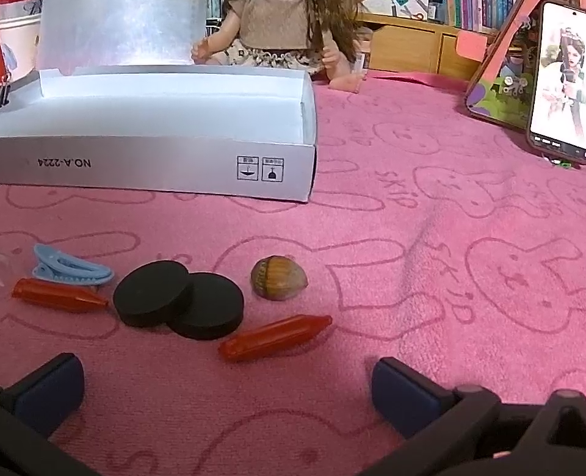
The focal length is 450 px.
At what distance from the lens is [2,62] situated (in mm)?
533

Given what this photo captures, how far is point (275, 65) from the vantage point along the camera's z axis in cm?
55.1

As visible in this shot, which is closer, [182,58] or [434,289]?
[434,289]

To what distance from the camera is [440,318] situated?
0.637 ft

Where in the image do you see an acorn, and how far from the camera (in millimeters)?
(277, 277), 187 millimeters

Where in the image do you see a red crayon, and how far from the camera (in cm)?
[275, 337], 16.4 cm

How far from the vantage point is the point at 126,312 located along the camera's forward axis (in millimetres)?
165

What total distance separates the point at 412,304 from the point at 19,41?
56.9 cm

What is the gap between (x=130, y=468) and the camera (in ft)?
0.39

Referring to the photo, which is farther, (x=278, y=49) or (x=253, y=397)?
(x=278, y=49)

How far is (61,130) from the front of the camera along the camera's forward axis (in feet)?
1.12

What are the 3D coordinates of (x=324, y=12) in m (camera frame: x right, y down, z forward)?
(0.046, -0.278, 0.516)

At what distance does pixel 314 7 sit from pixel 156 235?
0.42m

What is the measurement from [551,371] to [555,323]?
0.04 meters

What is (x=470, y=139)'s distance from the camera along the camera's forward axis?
16.59 inches

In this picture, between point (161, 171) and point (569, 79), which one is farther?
point (569, 79)

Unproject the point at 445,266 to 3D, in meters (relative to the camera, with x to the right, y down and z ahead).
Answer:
(0.080, 0.014, 0.229)

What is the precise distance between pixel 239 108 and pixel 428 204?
0.21m

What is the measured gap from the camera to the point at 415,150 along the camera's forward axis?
1.215 feet
